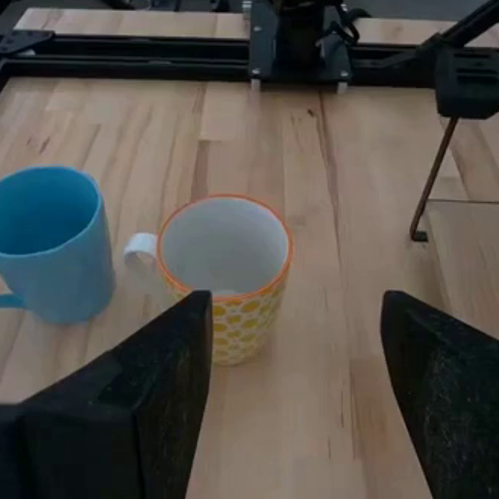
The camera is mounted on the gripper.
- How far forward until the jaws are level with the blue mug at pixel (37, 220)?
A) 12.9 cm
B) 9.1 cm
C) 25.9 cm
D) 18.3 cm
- C) 25.9 cm
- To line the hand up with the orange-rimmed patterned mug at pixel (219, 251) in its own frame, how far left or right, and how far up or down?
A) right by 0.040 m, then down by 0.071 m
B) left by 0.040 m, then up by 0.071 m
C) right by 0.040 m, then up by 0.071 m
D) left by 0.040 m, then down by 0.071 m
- D) left by 0.040 m, then down by 0.071 m
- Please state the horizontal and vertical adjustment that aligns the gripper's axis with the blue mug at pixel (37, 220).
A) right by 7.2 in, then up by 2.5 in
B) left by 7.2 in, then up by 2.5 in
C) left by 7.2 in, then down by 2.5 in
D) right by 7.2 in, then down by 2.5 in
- C) left by 7.2 in, then down by 2.5 in
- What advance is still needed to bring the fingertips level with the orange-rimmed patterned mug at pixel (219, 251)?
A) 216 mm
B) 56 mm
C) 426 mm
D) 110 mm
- A) 216 mm
